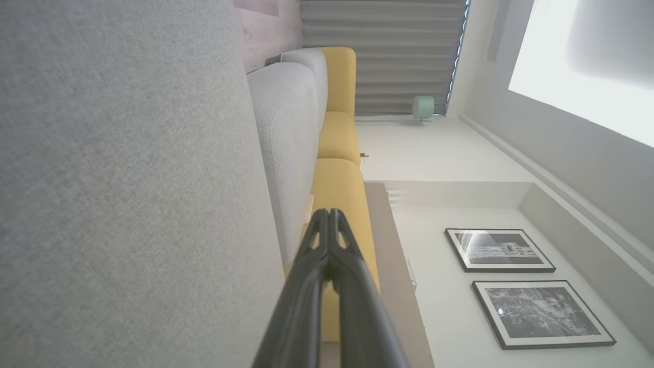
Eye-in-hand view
Seen from the camera, point (187,60) lies at a depth of 0.20 metres.
Taking depth into account, point (187,185) and point (586,98) are 2.86 metres apart.
A straight line from point (458,294) to point (187,60) would be 1.70 metres long.
